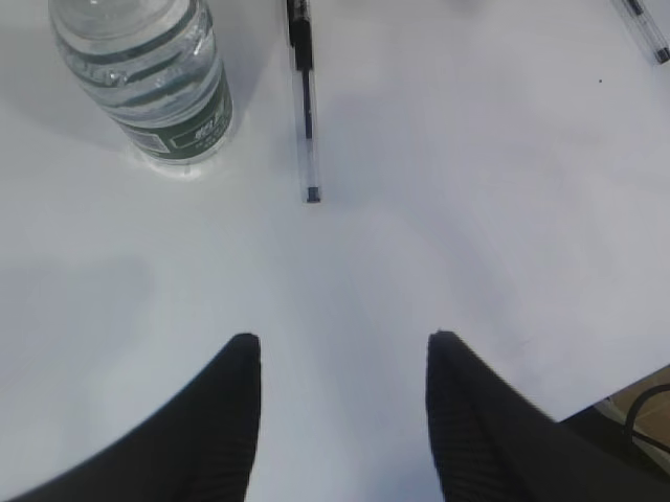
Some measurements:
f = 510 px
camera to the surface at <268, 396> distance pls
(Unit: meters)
0.297
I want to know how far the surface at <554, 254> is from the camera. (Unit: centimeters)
33.0
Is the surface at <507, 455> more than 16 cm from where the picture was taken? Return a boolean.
False
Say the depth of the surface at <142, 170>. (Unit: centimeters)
30.4
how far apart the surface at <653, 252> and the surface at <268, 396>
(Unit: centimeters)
26.3
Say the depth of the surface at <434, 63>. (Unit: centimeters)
33.5
